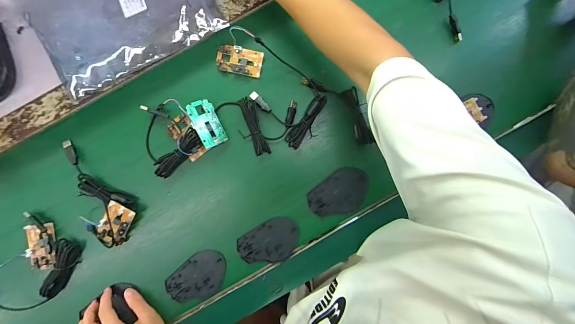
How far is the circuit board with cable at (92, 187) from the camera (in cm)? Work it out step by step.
Edge pixels: (62, 145), (136, 209)
True span ≈ 16.6 cm
Span in the image = √((136 - 62)² + (209 - 145)²) = 98 px
Focal length ≈ 270 px
Distance = focal length · true span / span in the image = 270 · 16.6 / 98 = 45.7 cm
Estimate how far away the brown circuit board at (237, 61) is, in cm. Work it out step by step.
Edge pixels: (216, 56), (262, 65)
True span ≈ 8.1 cm
Span in the image = √((262 - 216)² + (65 - 56)²) = 47 px
Distance = focal length · true span / span in the image = 270 · 8.1 / 47 = 46.5 cm
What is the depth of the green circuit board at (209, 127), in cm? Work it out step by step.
Edge pixels: (195, 101), (215, 146)
True span ≈ 8.2 cm
Span in the image = √((215 - 195)² + (146 - 101)²) = 49 px
Distance = focal length · true span / span in the image = 270 · 8.2 / 49 = 45.2 cm
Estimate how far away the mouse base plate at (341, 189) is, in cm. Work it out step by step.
Edge pixels: (307, 193), (367, 193)
True span ≈ 10.5 cm
Span in the image = 367 - 307 = 60 px
Distance = focal length · true span / span in the image = 270 · 10.5 / 60 = 47.2 cm
